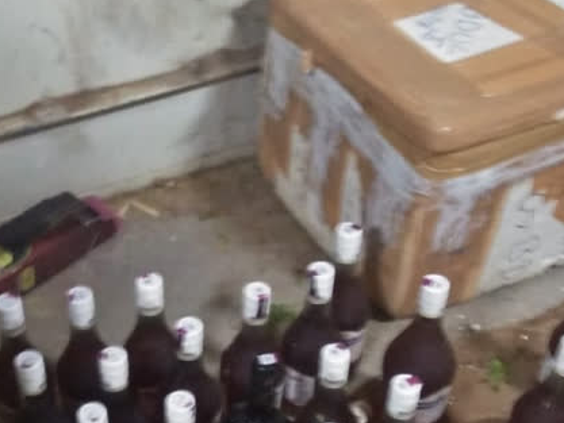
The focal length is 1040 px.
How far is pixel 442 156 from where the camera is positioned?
50.1 inches

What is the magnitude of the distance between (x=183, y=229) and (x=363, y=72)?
46 centimetres

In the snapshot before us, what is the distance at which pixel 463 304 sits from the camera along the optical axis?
1.50m

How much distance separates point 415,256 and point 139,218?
19.9 inches

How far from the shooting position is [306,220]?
1609 mm

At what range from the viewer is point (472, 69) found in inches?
52.2

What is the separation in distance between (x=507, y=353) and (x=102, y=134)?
687 mm

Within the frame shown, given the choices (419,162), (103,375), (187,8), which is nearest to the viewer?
(103,375)

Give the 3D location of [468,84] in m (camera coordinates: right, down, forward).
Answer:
(0.23, -0.16, 1.30)

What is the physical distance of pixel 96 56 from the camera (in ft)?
4.98

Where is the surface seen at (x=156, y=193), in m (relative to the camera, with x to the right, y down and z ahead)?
(-0.21, -0.03, 1.71)

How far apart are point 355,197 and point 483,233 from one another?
179mm

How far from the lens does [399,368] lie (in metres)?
1.29

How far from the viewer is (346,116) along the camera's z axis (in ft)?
4.56

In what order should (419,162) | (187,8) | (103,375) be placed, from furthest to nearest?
(187,8) → (419,162) → (103,375)

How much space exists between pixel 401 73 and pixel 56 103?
527 millimetres

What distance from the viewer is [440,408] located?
4.25 feet

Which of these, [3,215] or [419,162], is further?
[3,215]

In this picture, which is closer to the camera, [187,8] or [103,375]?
[103,375]

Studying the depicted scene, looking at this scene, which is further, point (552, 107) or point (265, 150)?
point (265, 150)

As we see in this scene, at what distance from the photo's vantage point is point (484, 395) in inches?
53.5

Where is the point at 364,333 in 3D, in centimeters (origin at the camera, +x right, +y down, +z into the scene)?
(11, 16, 137)

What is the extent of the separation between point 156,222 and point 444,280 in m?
0.61
